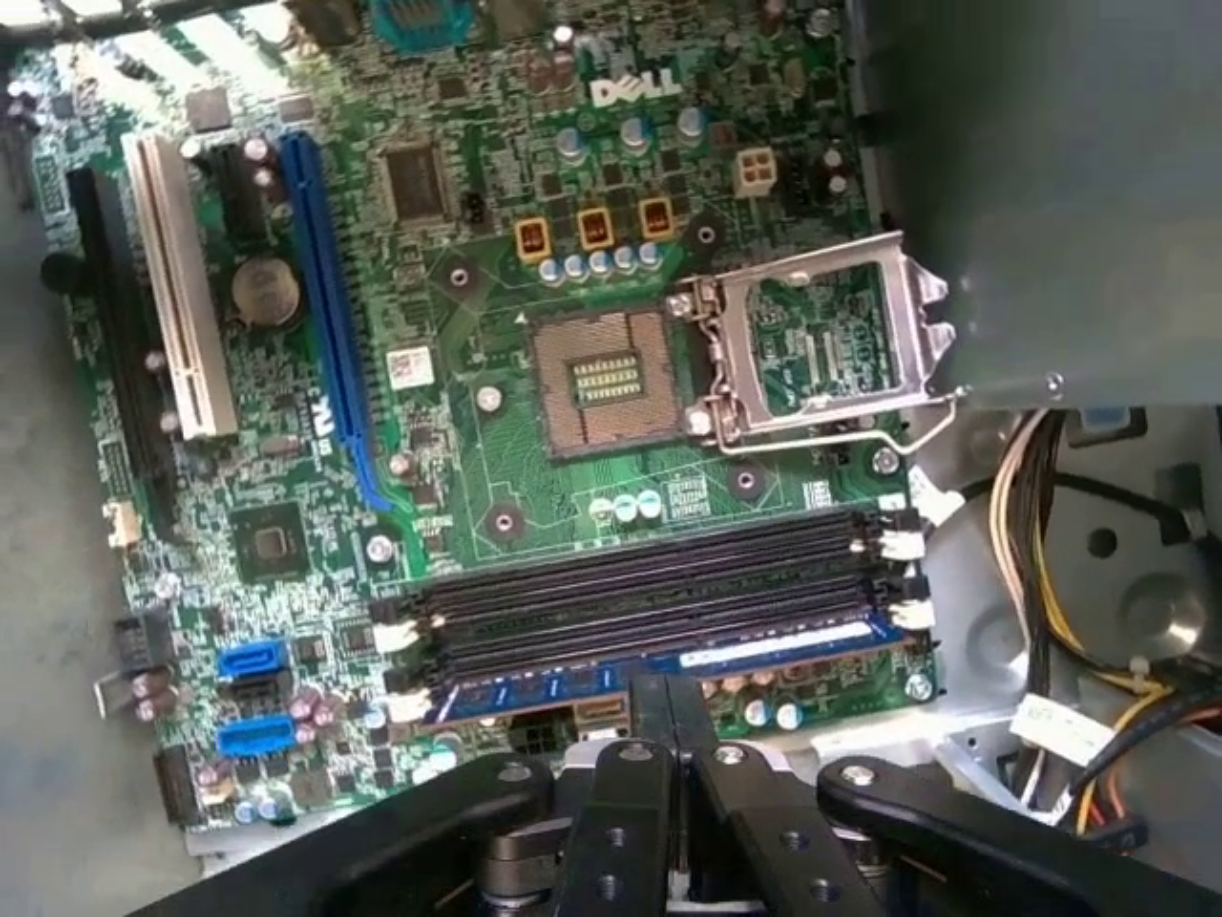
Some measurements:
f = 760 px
**Question:** How broad is the bare CPU socket at (602, 383)?
A. 0.028 metres B. 0.019 metres C. 0.040 metres D. 0.013 metres
**Answer:** C

**Question:** How far into the scene is the ram at (764, 656), counting from the camera?
A. 0.205 metres B. 0.564 metres C. 0.288 metres D. 0.403 metres
**Answer:** A

**Question:** How far is it from the ram at (764, 656) over to the bare CPU socket at (602, 383)?
A. 0.092 metres B. 0.020 metres C. 0.043 metres
**Answer:** A

